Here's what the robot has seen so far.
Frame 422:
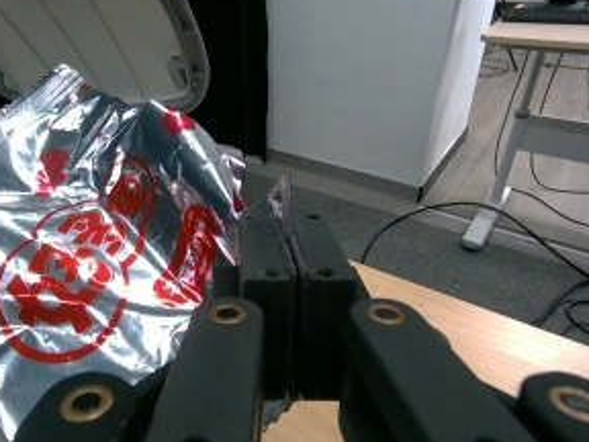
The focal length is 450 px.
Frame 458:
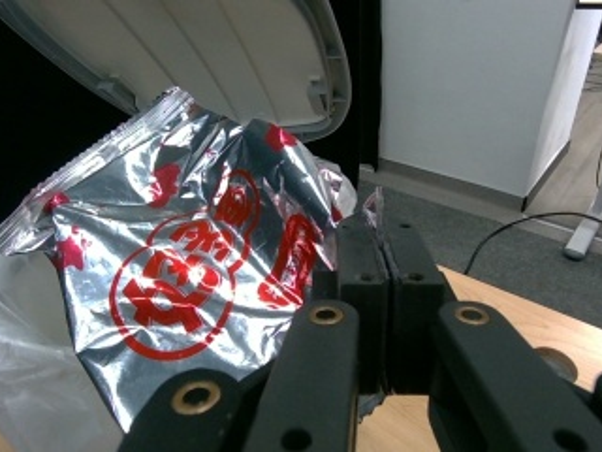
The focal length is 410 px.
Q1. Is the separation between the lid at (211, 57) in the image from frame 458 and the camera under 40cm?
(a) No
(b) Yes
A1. b

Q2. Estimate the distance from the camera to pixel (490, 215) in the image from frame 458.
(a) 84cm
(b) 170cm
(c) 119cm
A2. b

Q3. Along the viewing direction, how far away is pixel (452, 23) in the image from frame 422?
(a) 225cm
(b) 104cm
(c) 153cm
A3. c

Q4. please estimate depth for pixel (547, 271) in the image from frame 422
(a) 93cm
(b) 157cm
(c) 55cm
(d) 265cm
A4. b

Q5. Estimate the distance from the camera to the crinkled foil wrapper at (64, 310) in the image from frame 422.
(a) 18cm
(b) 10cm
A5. b

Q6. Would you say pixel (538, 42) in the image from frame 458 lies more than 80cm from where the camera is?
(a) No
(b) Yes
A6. b

